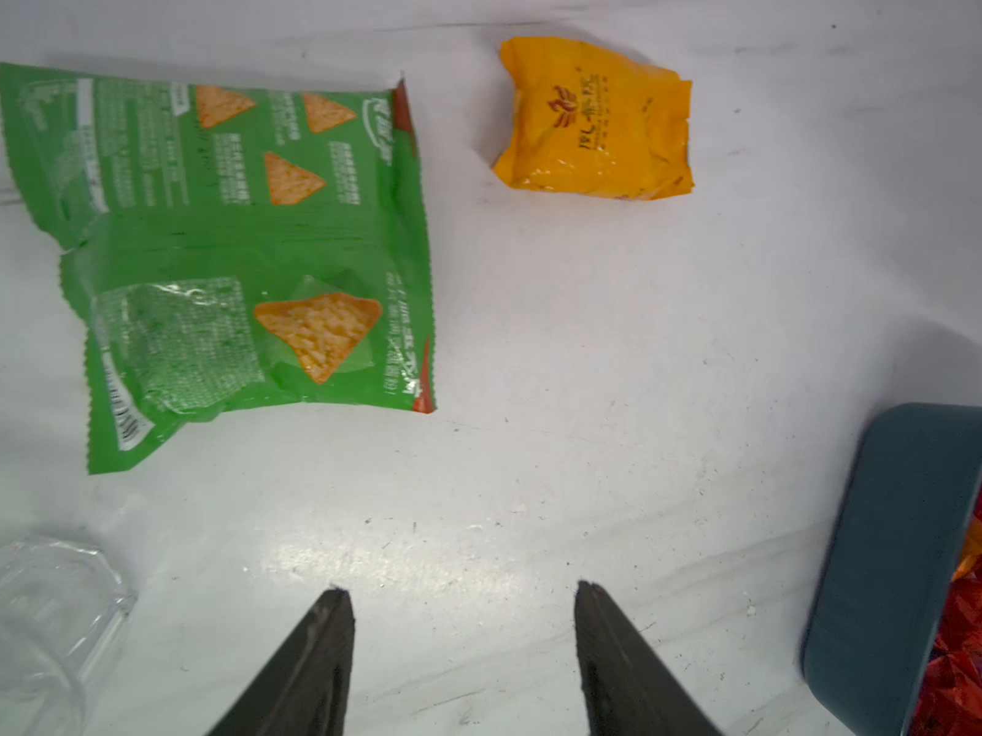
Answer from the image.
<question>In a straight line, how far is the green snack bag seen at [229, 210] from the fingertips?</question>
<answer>Around 12.6 centimetres to the green snack bag.</answer>
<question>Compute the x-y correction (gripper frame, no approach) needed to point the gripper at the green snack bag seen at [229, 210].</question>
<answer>It's 7.0 centimetres to the left and 7.0 centimetres up.</answer>
